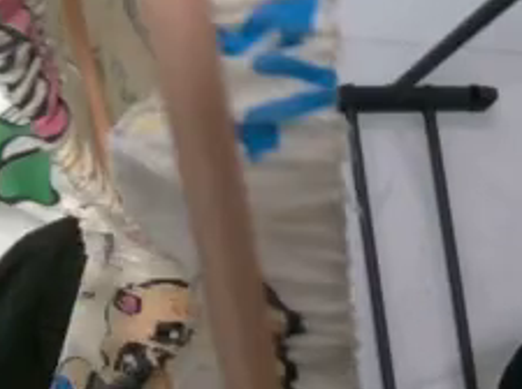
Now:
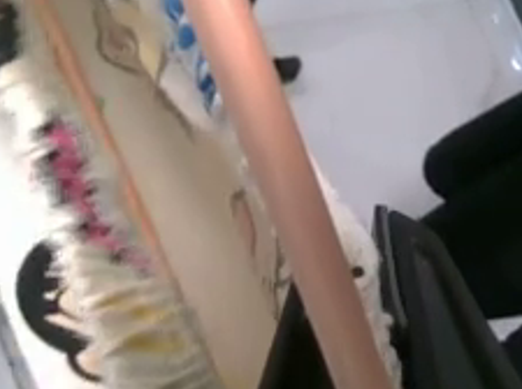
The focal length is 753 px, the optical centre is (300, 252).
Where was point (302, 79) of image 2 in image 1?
[495, 111]
